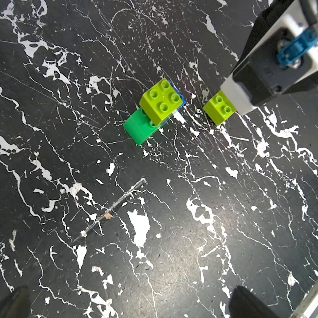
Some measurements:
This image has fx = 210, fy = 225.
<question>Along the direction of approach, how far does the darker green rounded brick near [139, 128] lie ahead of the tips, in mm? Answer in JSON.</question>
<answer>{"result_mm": 182}</answer>
